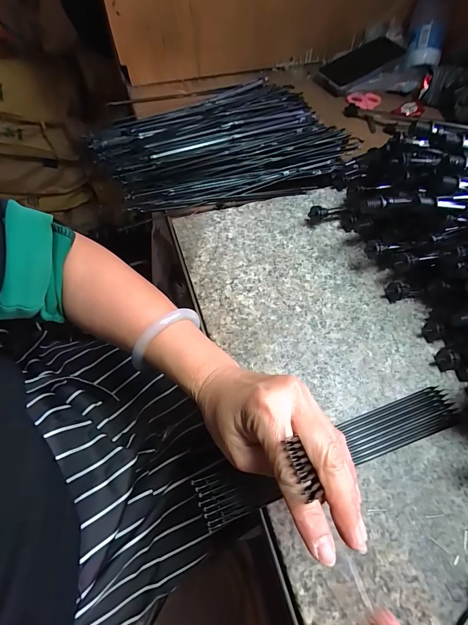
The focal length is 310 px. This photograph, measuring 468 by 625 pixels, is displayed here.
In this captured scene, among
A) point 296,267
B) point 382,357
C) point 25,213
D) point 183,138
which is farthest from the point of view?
point 183,138

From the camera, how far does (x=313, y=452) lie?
174 millimetres

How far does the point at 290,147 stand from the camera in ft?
1.382

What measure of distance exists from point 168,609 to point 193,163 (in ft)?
3.461

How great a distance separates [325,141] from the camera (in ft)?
1.383

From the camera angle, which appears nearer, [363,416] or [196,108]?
[363,416]

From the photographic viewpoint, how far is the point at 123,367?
42.0cm

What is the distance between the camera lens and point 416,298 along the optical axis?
0.346m

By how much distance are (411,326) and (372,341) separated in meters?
0.050

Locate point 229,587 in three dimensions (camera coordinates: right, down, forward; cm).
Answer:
(-1.3, 72.4, 82.2)

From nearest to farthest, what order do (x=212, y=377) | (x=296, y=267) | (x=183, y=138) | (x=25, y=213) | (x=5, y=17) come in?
(x=212, y=377) < (x=25, y=213) < (x=296, y=267) < (x=183, y=138) < (x=5, y=17)

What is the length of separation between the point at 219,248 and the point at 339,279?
143 mm

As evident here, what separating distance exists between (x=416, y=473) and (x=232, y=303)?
22.4 cm

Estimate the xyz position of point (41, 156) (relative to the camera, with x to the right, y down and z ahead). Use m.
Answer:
(-0.653, -0.528, 1.057)

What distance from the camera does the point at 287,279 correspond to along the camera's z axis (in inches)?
13.86

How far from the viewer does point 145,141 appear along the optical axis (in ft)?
1.323

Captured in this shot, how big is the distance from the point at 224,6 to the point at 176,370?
2.923 feet

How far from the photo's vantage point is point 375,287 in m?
0.352

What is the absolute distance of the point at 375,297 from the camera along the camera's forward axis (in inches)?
13.63

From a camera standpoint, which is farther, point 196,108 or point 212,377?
point 196,108

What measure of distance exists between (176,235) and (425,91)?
21.53 inches

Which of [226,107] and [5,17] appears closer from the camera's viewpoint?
[226,107]

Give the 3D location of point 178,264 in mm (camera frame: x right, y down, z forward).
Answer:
(-149, -128, 827)
